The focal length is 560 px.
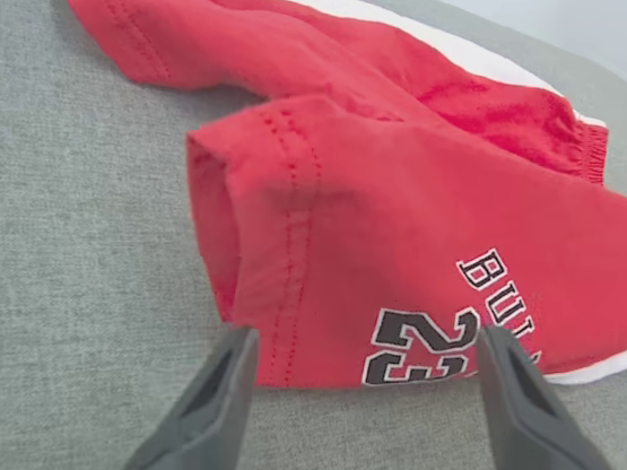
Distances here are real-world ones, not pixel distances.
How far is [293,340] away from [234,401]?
2.44 inches

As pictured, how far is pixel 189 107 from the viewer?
0.736ft

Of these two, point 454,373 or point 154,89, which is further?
point 154,89

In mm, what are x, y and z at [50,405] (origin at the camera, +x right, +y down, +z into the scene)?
(-66, 43, 141)

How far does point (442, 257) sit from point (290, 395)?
0.212 feet

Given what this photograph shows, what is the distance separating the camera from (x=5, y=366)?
0.14 m

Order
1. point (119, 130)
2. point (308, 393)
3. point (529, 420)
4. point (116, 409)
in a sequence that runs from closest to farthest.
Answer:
point (529, 420)
point (116, 409)
point (308, 393)
point (119, 130)

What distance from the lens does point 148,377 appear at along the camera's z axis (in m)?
0.15

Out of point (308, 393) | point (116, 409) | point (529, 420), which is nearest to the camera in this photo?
point (529, 420)

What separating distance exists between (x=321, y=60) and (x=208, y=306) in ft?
0.34

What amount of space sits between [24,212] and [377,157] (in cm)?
10.7

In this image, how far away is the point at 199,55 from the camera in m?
0.21

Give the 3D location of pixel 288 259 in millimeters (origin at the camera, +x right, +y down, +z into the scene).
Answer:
(-5, 6, 129)

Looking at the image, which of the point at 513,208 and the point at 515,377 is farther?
the point at 513,208

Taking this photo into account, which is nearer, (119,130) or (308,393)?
(308,393)

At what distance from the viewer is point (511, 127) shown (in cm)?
29.3

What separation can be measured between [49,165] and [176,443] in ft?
0.43

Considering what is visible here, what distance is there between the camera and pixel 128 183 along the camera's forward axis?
0.620 feet

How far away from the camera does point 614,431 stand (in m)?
0.23

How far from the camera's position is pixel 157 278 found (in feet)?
0.57

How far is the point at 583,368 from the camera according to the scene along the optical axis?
8.46 inches

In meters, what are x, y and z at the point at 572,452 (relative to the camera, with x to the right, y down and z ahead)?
(0.034, 0.029, 0.067)

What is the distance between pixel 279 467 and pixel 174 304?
0.06m
